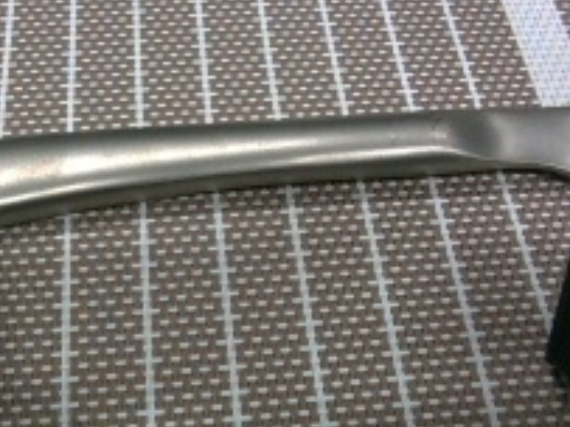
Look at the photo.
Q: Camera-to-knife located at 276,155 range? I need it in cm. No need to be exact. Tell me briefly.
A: The depth is 10 cm.
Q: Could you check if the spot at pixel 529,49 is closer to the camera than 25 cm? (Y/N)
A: Y
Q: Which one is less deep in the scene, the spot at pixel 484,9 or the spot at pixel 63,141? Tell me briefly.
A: Pretty sure it's the spot at pixel 63,141.
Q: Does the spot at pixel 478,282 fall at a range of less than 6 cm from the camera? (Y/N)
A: N
